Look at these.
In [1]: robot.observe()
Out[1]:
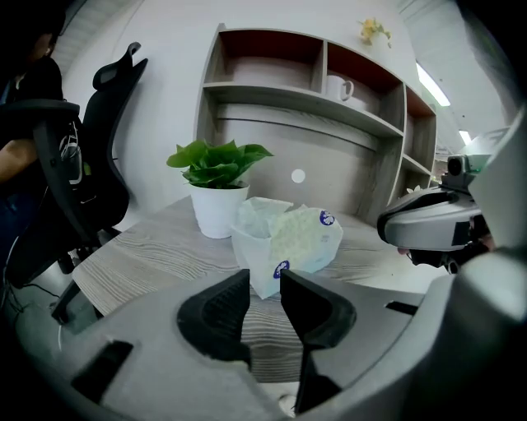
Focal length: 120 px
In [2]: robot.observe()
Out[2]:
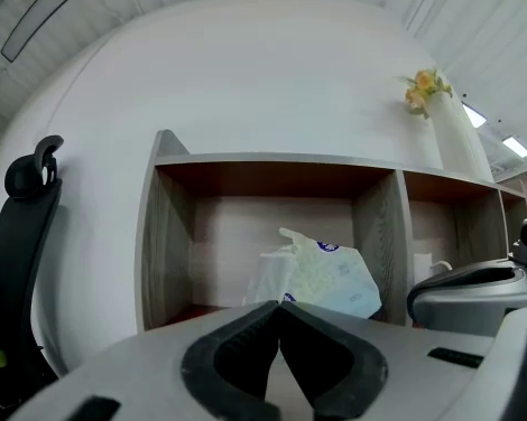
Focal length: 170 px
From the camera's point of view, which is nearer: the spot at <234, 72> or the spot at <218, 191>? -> spot at <218, 191>
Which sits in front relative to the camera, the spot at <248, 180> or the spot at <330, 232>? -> spot at <248, 180>
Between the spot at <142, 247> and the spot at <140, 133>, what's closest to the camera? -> spot at <142, 247>
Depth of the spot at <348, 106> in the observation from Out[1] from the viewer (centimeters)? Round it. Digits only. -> 23
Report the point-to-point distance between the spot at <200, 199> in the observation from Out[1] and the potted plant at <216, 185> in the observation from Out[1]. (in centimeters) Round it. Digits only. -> 3
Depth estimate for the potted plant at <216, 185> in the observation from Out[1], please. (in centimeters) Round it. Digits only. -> 19
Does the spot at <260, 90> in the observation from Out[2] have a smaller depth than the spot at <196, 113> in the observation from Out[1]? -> No
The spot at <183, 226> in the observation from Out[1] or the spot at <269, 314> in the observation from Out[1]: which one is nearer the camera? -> spot at <269, 314> in the observation from Out[1]
